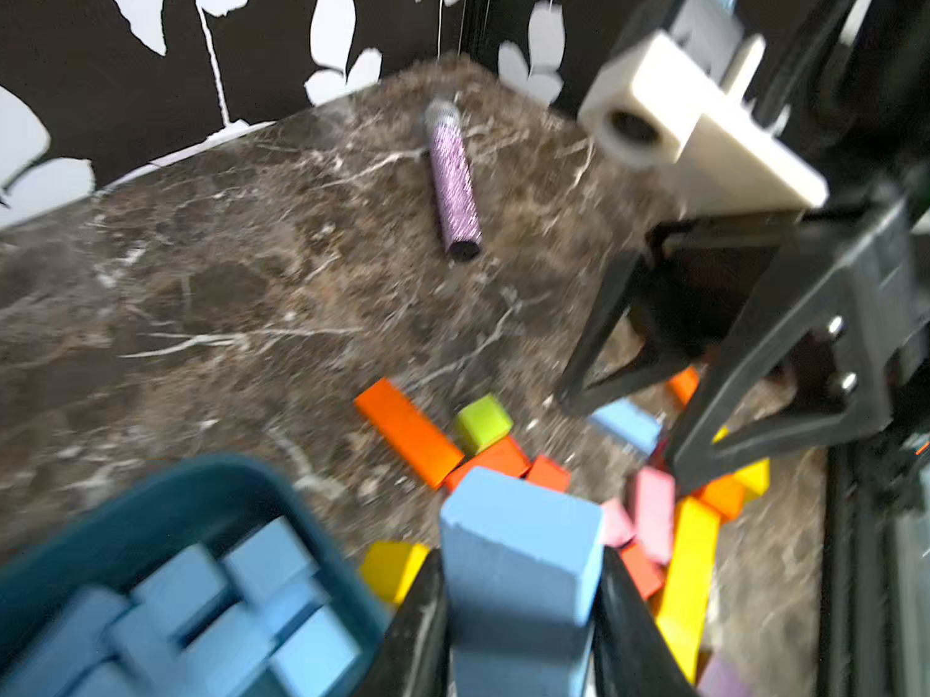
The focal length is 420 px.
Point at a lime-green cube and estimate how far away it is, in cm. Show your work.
Position in the image: (483, 422)
Edges: (461, 436), (504, 410)
Size in pixels = √((504 − 461)² + (436 − 410)²) = 50 px
Real size ≈ 3.7 cm
Distance = focal length × real size / size in pixels = 420 × 3.7 / 50 = 31.1 cm
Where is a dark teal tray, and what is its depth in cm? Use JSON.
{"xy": [219, 494], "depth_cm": 24.6}
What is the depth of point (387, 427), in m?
0.310
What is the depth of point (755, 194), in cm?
14.7
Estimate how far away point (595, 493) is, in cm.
32.8
